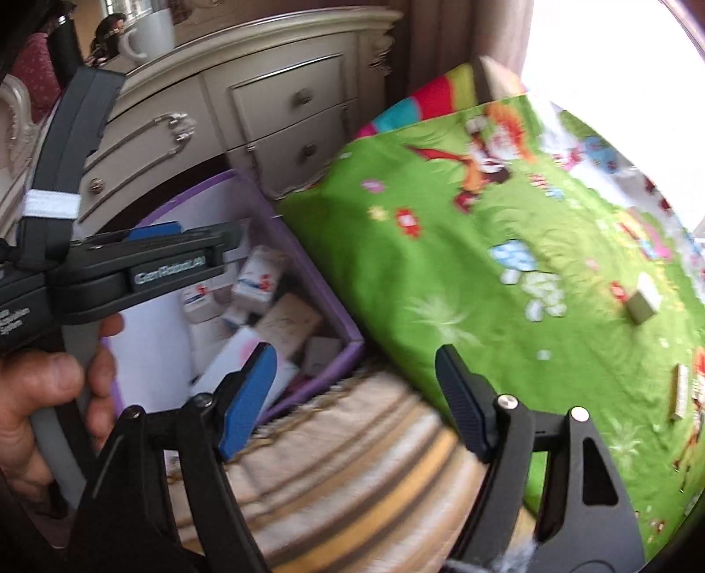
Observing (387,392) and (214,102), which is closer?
(387,392)

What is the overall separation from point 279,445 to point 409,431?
0.269 feet

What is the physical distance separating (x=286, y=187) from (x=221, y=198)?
17.3 cm

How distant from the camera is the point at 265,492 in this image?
104mm

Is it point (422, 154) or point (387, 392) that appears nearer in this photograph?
point (387, 392)

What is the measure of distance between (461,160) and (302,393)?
33.0 cm

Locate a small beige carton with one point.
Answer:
[643,300]

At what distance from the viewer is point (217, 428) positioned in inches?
2.45

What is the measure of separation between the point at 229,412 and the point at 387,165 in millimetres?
271

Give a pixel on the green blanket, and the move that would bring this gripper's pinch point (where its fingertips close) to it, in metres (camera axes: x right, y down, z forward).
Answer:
[440,246], offset (0.079, -0.063, 0.120)

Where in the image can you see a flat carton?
[680,392]

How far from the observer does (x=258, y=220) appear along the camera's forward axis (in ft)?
1.100

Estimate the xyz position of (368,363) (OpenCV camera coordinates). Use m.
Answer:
(0.010, 0.078, 0.226)

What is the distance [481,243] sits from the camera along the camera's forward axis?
253 millimetres

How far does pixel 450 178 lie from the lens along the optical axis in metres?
0.300

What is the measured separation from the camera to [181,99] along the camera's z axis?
10.53 inches

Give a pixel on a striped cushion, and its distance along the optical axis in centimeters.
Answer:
(352, 462), 12.5 centimeters

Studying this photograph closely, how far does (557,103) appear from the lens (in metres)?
0.398

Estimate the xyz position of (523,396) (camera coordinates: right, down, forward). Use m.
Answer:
(0.136, 0.099, 0.173)

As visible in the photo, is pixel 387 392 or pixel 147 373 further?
pixel 147 373

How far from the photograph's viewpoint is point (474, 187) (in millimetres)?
304
